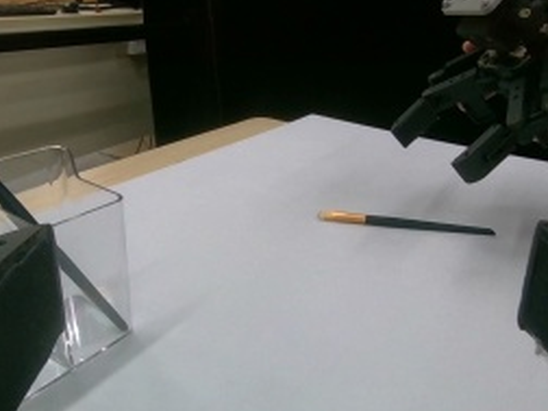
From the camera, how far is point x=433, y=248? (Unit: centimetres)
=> 38.5
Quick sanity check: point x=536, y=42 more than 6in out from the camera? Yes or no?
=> Yes
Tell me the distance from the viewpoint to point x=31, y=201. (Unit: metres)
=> 0.250
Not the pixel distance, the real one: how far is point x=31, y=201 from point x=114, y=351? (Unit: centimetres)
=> 9.5
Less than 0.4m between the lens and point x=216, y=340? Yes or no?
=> Yes
